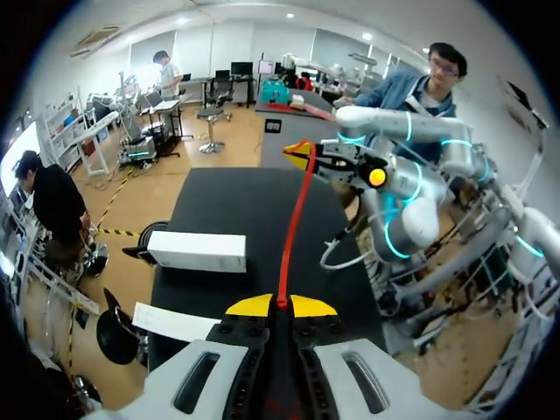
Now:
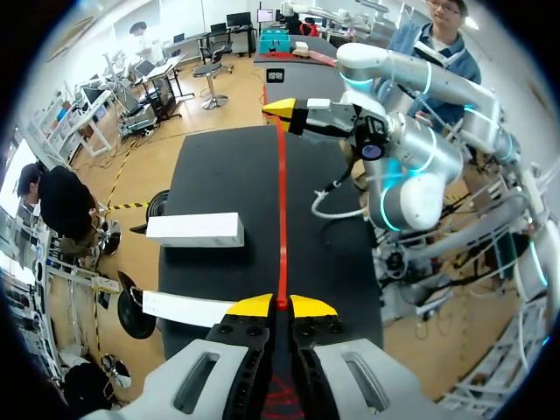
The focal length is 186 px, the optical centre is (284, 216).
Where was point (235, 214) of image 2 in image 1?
[243, 237]
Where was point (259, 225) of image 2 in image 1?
[261, 253]
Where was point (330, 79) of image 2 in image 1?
[322, 131]
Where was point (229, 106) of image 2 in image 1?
[225, 153]
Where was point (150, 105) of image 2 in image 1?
[152, 138]
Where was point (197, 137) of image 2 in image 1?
[202, 170]
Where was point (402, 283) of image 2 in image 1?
[396, 320]
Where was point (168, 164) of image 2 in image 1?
[163, 199]
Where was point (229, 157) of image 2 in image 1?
[233, 191]
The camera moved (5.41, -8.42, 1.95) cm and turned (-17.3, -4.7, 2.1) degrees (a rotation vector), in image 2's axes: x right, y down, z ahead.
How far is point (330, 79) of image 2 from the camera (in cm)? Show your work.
Match in image 1: (322, 131)
Lens distortion: too large to triangulate
Depth by eye: about 132.2 cm
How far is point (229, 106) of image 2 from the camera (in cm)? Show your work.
Match in image 1: (225, 153)
Lens distortion: too large to triangulate
Depth by eye: about 203.1 cm
